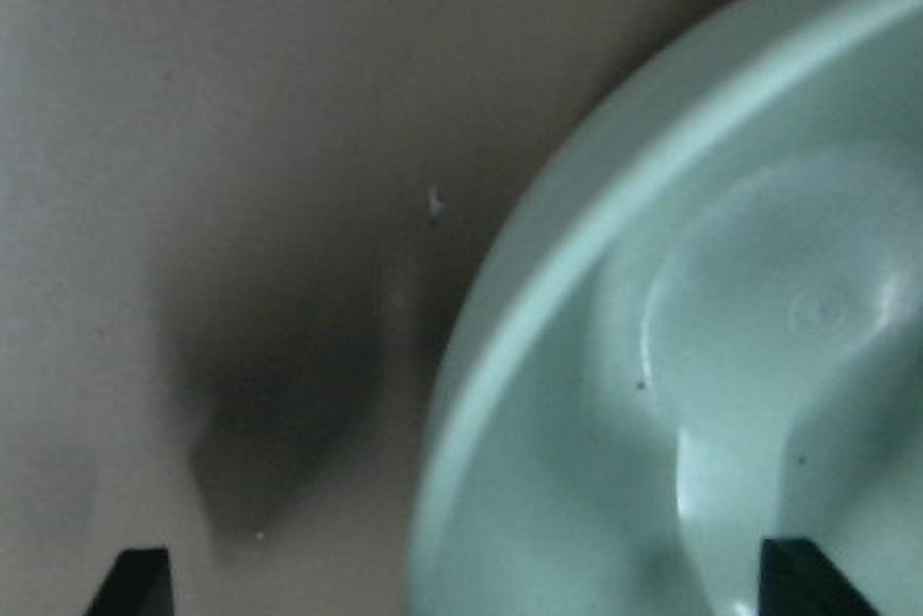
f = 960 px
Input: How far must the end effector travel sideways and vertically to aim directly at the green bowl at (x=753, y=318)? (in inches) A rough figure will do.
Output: 2 in right, then 2 in up
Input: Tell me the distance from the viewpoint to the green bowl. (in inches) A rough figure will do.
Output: 6 in
